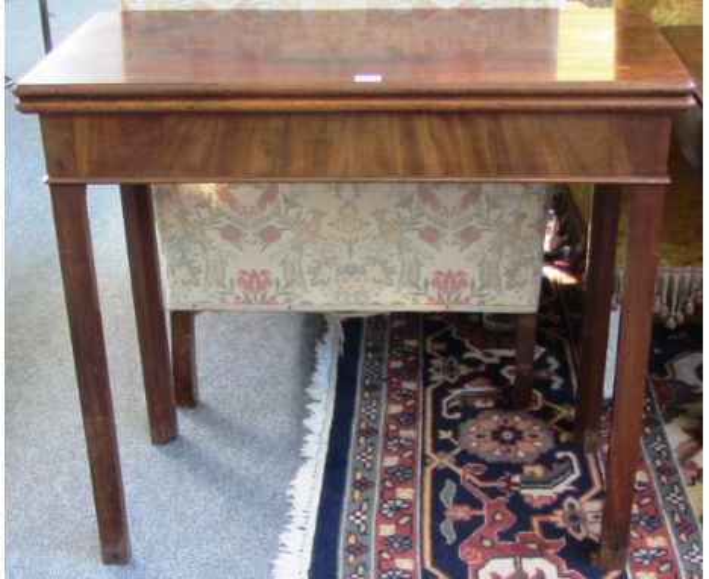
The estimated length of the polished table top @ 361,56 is 2.9 feet.
